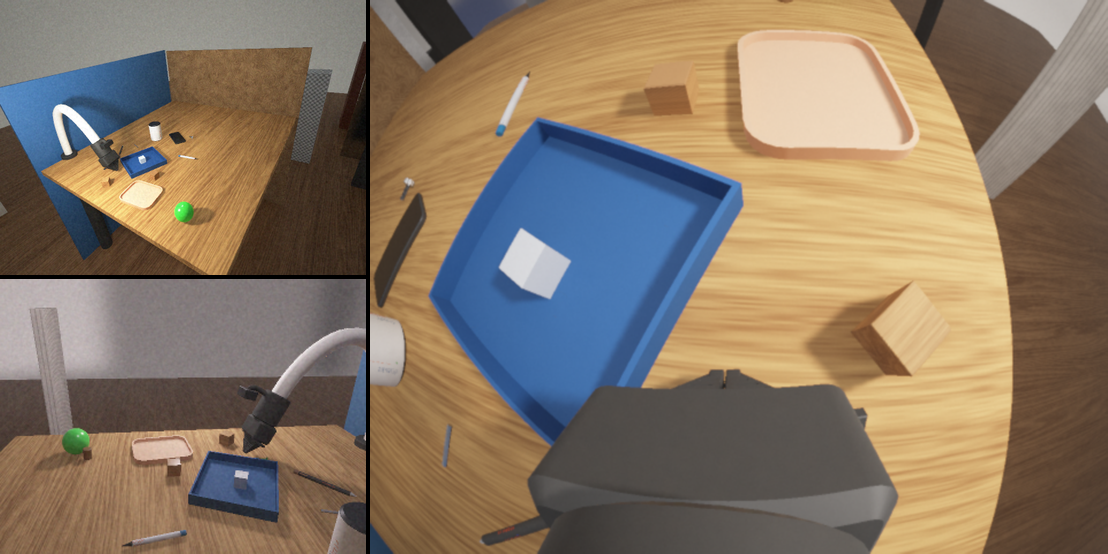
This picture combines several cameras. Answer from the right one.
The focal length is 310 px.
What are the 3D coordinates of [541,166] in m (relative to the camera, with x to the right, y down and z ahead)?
(-0.165, -0.093, 0.207)

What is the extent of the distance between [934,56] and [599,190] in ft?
7.857

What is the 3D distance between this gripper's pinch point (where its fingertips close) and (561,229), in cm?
15.0

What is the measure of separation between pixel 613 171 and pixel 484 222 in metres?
0.127

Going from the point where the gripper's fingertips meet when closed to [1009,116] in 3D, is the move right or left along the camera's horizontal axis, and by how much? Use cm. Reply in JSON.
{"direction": "right", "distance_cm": 96.6}

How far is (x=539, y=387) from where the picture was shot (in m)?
0.157

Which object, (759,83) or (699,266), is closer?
(699,266)

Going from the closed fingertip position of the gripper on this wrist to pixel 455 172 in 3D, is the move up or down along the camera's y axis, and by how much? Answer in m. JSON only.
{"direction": "up", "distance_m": 0.168}

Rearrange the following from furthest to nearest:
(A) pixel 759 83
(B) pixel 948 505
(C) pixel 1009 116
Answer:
(C) pixel 1009 116
(A) pixel 759 83
(B) pixel 948 505

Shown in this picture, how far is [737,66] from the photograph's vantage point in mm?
228

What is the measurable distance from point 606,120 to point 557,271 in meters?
0.138

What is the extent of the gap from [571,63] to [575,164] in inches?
7.18

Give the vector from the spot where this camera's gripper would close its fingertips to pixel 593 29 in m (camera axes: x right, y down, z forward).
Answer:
(-0.190, -0.381, 0.139)

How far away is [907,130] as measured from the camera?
7.60 inches

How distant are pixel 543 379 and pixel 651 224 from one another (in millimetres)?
122

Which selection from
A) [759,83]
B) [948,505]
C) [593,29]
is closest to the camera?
[948,505]

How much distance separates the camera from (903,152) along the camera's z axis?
18.0 cm

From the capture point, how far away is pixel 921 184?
18.4 cm

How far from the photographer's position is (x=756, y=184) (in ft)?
0.622

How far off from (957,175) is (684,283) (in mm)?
216

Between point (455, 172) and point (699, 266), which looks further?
point (455, 172)

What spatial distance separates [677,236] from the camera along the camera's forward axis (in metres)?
0.179

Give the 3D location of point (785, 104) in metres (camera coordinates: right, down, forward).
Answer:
(0.036, -0.132, 0.206)

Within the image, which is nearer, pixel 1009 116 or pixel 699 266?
pixel 699 266

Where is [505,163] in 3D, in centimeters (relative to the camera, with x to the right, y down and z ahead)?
(-19.2, -9.3, 18.7)

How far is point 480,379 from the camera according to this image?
0.163 meters

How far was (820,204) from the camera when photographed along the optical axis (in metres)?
0.183
